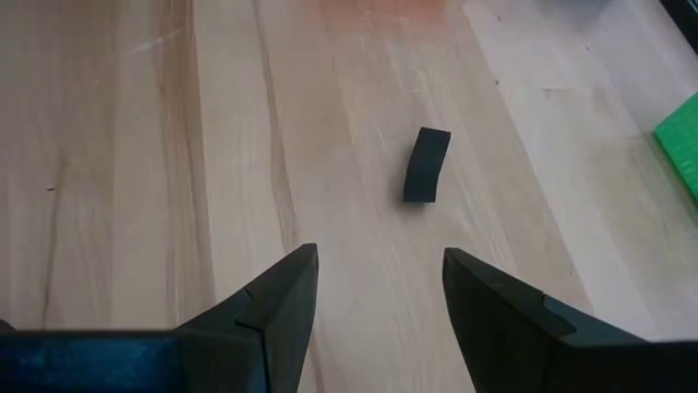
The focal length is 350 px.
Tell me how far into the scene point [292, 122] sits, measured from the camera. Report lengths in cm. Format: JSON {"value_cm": 23.2}
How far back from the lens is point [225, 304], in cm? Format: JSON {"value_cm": 6.7}
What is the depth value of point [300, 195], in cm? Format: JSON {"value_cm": 21.3}
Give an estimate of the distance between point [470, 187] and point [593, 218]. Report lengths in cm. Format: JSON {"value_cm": 10.6}
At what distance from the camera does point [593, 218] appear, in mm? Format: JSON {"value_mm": 267}
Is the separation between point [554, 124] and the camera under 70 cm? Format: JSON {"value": true}
